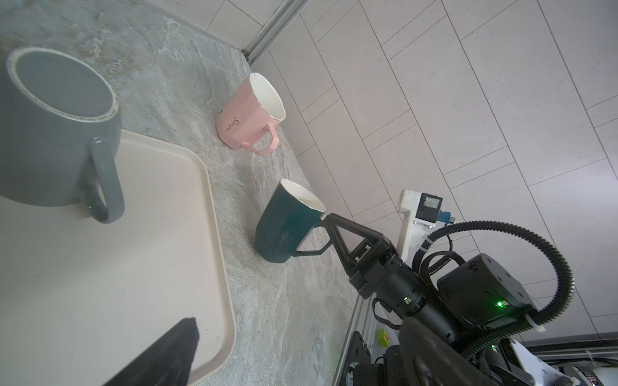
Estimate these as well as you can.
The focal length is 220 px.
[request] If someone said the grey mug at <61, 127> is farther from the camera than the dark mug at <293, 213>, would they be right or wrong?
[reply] Wrong.
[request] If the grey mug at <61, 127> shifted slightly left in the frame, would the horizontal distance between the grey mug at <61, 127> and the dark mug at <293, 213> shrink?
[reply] No.
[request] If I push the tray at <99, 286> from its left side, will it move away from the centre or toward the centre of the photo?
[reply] Toward the centre.
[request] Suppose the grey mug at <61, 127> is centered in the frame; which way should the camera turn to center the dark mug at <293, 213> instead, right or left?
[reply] Right.
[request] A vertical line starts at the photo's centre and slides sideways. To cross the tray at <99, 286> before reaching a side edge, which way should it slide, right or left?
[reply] Left.
